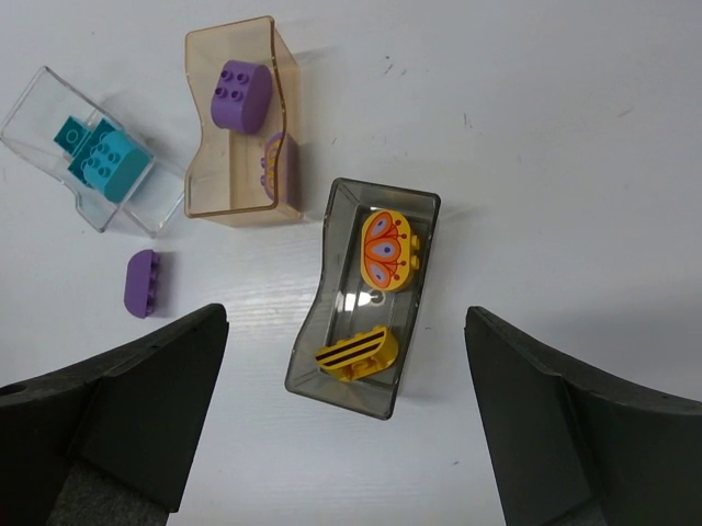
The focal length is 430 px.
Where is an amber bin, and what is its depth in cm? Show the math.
Position in the image: (203, 164)
Opposite edges: (201, 121), (300, 120)
Apparent size = sqrt((300 - 201)**2 + (121 - 120)**2) = 99 px
Actual size ~ 8.8 cm
Depth = focal length * actual size / apparent size = 430 * 8.8 / 99 = 38.2 cm
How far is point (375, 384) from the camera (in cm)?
35.4
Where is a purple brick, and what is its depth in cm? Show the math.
Position in the image: (142, 282)
Opposite edges: (138, 317), (145, 249)
Apparent size = sqrt((145 - 138)**2 + (317 - 249)**2) = 68 px
Actual size ~ 6.1 cm
Depth = focal length * actual size / apparent size = 430 * 6.1 / 68 = 38.6 cm
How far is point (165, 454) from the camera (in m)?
0.105
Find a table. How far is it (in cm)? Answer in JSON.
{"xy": [548, 110], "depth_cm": 35.0}
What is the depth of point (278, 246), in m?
0.390
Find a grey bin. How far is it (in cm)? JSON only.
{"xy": [312, 370], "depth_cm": 34.1}
